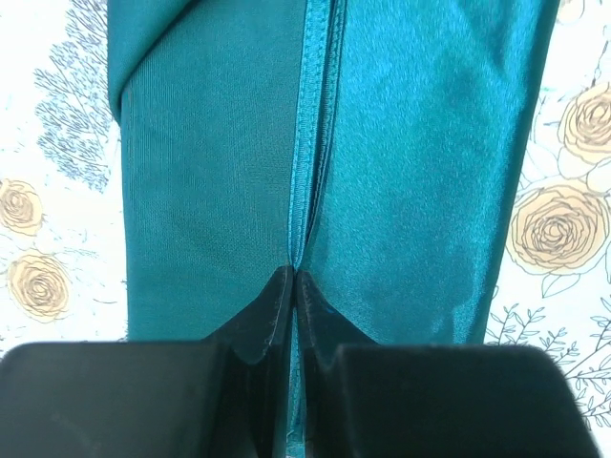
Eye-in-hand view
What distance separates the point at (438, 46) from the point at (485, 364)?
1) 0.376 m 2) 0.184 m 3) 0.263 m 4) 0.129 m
4)
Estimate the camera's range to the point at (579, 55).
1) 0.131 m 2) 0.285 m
1)
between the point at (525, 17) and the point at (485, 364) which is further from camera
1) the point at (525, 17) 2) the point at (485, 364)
1)
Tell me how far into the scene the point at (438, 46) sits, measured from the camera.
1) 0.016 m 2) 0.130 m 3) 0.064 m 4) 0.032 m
2)
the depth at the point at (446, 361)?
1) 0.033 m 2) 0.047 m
1)
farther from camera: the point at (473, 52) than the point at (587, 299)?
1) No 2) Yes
1)
